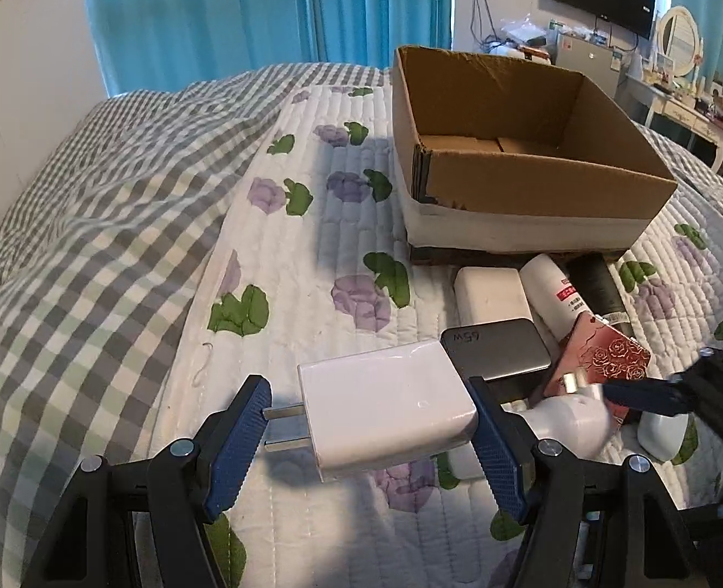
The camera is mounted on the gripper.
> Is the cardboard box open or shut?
The cardboard box is open at the top.
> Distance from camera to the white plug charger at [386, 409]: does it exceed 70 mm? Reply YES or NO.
YES.
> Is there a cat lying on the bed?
No, there is no cat on the bed.
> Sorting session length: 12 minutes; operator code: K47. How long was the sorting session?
The sorting session was 12 minutes long.
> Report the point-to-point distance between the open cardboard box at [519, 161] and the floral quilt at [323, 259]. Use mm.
146 mm.
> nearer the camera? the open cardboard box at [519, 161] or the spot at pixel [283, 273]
The open cardboard box at [519, 161].
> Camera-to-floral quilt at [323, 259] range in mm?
237 mm.
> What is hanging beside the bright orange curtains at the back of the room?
The curtains at the back of the room are blue, not orange.
